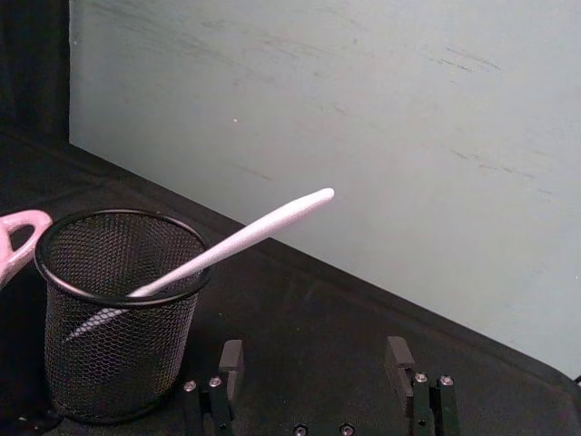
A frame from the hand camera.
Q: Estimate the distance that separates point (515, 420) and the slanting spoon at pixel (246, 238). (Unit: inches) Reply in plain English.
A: The slanting spoon at pixel (246, 238) lies at a distance from point (515, 420) of about 12.4 in.
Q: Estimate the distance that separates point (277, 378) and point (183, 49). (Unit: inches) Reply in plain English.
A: Point (183, 49) lies at a distance from point (277, 378) of about 26.6 in.
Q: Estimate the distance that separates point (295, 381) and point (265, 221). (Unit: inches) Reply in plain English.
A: Point (265, 221) lies at a distance from point (295, 381) of about 6.7 in.
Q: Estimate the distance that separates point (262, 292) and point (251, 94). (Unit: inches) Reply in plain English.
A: Point (251, 94) lies at a distance from point (262, 292) of about 19.0 in.
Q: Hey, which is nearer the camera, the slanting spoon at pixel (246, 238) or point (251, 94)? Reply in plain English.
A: Depth-wise, of the slanting spoon at pixel (246, 238) and point (251, 94), the nearer is the slanting spoon at pixel (246, 238).
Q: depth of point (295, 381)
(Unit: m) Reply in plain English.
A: From where the picture was taken, point (295, 381) is about 0.279 m away.
